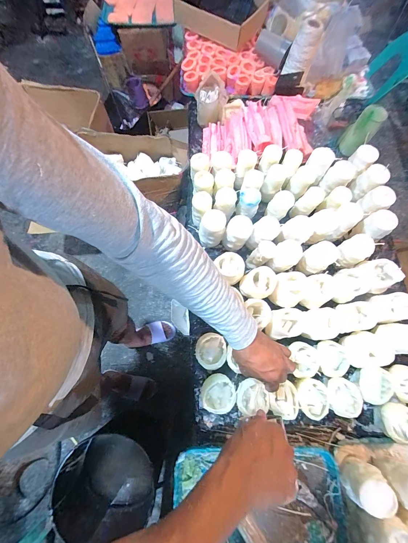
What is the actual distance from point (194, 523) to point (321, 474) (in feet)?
1.35

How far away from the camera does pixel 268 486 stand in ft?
0.96

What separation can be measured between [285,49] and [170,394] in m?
1.44

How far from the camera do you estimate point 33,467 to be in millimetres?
1057

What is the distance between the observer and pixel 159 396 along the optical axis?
3.788 feet

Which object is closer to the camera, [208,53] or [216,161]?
[216,161]

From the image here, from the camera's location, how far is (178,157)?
2.935 ft

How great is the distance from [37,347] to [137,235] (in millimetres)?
165

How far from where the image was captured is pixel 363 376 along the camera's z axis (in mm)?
553

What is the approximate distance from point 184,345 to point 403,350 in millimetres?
896

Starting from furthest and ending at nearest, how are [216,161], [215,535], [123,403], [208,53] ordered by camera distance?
[123,403] > [208,53] > [216,161] > [215,535]

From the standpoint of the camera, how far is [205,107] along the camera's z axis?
0.72 metres

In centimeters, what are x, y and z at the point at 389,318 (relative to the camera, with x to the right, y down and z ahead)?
(41.8, 10.6, 54.5)

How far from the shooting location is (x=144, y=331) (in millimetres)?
1221

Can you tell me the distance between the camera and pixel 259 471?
29.7 centimetres

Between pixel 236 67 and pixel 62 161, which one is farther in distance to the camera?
pixel 236 67

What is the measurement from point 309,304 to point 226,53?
2.881ft

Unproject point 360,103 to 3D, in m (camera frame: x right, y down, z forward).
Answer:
(0.604, -0.648, 0.929)

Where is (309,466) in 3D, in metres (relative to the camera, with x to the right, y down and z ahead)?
(0.228, 0.421, 0.520)

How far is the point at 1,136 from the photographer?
0.17 m

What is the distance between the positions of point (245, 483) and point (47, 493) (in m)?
1.24

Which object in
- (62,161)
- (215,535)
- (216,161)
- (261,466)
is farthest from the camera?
(216,161)

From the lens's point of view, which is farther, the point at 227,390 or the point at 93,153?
the point at 227,390
